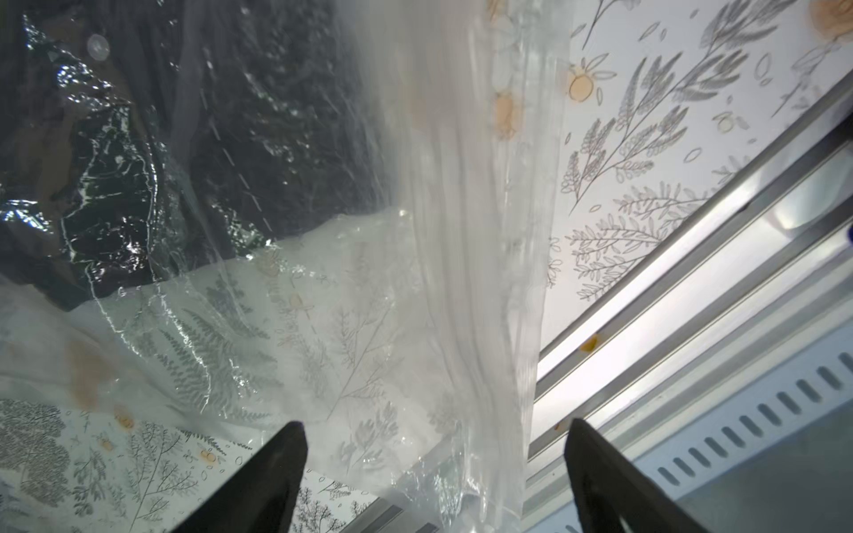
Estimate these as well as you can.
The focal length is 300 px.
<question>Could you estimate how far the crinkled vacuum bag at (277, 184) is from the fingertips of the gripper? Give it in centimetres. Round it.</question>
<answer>15 cm</answer>
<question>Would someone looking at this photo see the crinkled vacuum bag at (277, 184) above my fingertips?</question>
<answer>yes</answer>
